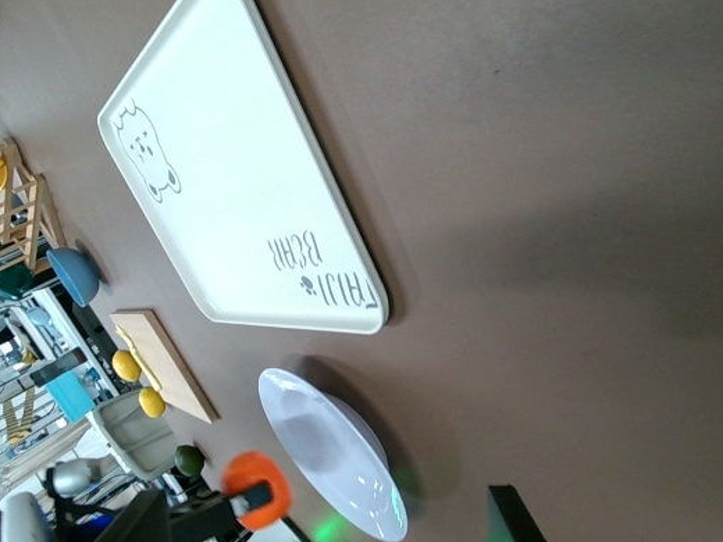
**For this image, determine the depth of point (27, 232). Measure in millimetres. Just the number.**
1135

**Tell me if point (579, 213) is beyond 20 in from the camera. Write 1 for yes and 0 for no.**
0

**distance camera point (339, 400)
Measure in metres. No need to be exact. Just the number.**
0.53

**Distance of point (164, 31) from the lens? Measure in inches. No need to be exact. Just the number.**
16

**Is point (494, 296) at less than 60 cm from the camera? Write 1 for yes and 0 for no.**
1

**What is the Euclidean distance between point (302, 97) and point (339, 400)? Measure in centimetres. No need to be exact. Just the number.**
30

